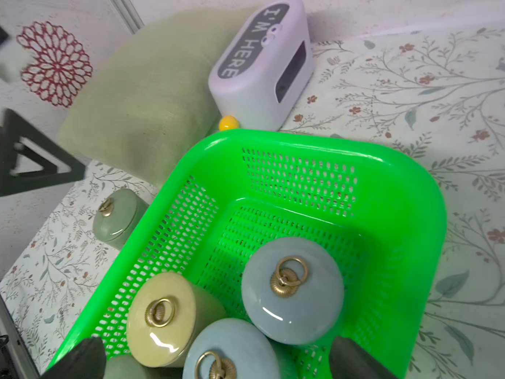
**Question:** Determine the left-right offset of the bright green basket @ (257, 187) from the fingertips. Answer in cm.
**Answer:** About 5.4 cm to the right, I think.

**Question:** left or right for the green canister @ (121, 210)
**Answer:** Left, judging by the image.

**Question:** How big is the sideways gap from the hand to the tea canister @ (291, 278), and which way? Answer in cm.
**Answer:** Close to 5.6 cm to the right.

